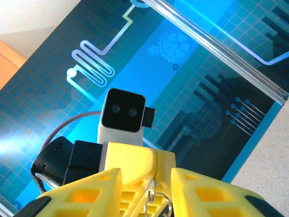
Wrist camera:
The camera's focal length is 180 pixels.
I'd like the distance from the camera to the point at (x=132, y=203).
4.4 in.
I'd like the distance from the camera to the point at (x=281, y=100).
30.4 in.
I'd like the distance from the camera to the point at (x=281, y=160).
21.0 in.
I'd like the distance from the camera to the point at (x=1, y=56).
64.6 in.
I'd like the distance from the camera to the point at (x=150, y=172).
3.9 in.
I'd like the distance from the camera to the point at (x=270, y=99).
31.3 in.
